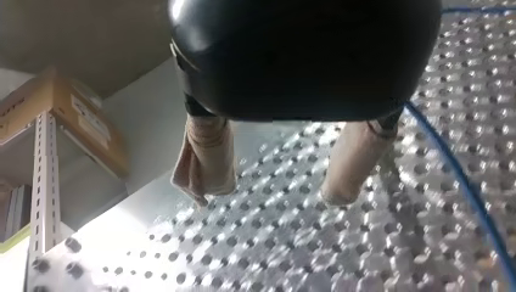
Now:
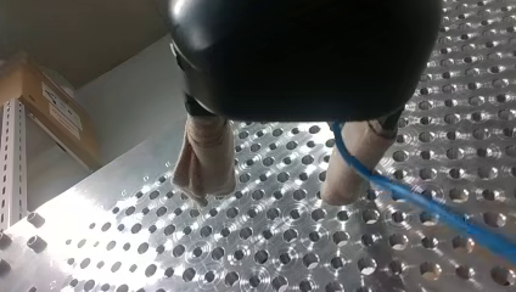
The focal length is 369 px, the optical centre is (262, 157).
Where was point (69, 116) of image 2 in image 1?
[98, 126]
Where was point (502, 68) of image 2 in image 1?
out of view
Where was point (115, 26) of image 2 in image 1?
[138, 37]
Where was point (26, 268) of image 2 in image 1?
out of view
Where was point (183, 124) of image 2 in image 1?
hidden
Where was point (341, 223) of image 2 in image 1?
[364, 234]
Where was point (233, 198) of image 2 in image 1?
[257, 210]
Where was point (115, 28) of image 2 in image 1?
[138, 39]
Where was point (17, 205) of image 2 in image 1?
[51, 215]
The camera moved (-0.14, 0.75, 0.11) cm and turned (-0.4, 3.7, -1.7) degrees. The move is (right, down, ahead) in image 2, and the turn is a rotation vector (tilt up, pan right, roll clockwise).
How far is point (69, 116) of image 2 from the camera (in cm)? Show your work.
Match in image 1: (98, 126)
Lens distortion: small
Without the rotation = (98, 126) rotated by (0.4, -3.7, 1.7) degrees = (70, 117)
Shift in x = 70 − 69 = 1 px, too small to triangulate
Depth by eye ≈ 151.6 cm
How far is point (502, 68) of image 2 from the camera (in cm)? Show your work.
Match in image 1: out of view, so can't triangulate
Depth by eye ≈ 23.7 cm
